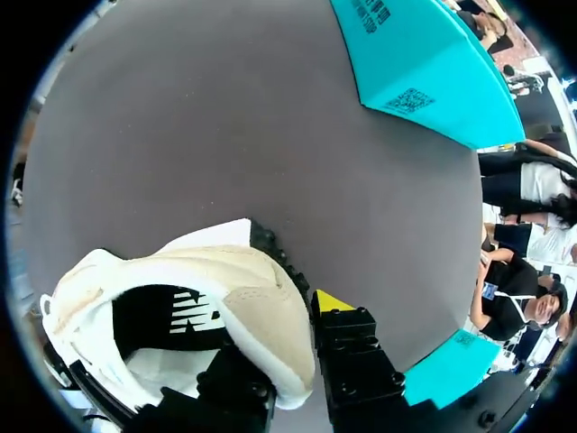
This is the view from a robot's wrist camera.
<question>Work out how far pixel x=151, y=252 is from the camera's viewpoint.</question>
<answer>12.4 centimetres.</answer>
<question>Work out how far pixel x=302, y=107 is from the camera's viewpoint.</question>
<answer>15.5 centimetres.</answer>
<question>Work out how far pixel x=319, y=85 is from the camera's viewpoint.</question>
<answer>15.8 centimetres.</answer>
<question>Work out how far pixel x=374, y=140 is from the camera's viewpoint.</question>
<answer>17.7 centimetres.</answer>
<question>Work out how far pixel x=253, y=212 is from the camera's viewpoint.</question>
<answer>14.9 centimetres.</answer>
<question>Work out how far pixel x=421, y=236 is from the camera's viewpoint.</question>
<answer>20.4 centimetres.</answer>
